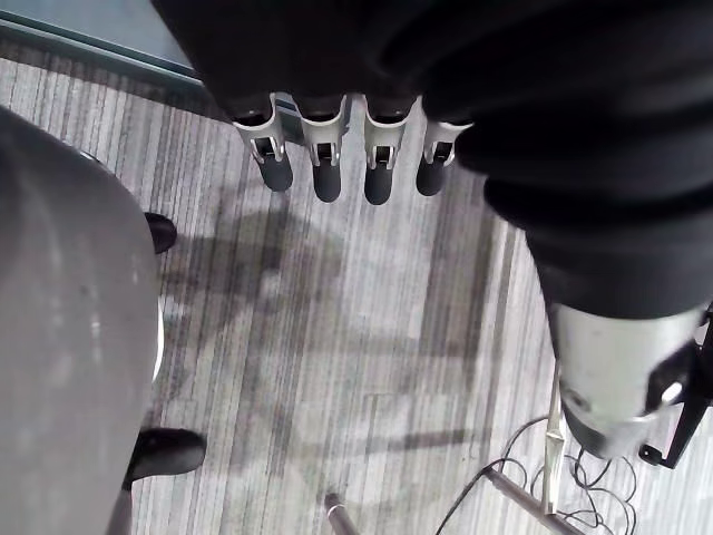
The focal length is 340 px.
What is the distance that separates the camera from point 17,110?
0.442 meters

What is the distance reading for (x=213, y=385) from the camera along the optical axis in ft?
1.870

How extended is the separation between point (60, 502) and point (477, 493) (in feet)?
2.812

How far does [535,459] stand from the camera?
0.861m

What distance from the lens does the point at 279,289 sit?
59.7cm

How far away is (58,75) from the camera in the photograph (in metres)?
0.453

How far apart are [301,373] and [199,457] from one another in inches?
8.08

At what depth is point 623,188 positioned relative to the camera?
0.189ft

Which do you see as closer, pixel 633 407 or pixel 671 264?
pixel 671 264

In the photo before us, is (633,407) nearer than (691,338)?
No

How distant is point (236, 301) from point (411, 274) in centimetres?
33.8

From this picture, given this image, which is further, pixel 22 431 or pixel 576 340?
pixel 22 431

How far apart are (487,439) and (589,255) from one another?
33.69 inches

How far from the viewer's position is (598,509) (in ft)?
3.086

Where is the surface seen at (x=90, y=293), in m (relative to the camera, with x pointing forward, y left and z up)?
(0.170, 0.138, -0.008)

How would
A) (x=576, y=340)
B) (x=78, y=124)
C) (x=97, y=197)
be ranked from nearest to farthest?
1. (x=576, y=340)
2. (x=97, y=197)
3. (x=78, y=124)

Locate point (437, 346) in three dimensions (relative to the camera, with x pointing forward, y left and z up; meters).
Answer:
(0.728, -0.150, -0.147)

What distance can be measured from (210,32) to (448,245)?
687 millimetres

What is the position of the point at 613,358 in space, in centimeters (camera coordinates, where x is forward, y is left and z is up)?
(9.0, -6.5, -2.1)

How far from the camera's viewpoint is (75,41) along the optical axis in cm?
35.9

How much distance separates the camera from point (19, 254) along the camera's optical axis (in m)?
0.134

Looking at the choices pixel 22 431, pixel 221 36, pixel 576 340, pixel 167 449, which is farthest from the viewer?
pixel 167 449

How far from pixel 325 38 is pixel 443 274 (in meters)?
0.679
